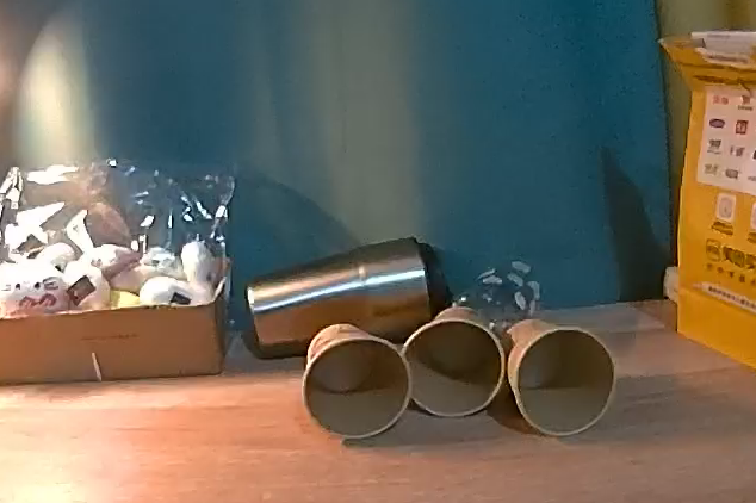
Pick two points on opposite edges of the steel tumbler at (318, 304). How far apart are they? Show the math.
Actual span ≈ 16.8 cm
Edges: (250, 318), (443, 281)
Span in pixels = √((443 - 250)² + (318 - 281)²) = 197 px
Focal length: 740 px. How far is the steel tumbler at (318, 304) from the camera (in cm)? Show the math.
Depth = focal length × actual span / span in pixels = 740 × 16.8 / 197 = 63.1 cm
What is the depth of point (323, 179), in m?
0.701
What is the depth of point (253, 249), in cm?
71.4
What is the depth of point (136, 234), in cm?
65.0
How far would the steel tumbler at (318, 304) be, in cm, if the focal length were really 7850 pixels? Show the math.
Depth = focal length × actual span / span in pixels = 7850 × 16.8 / 197 = 669.4 cm
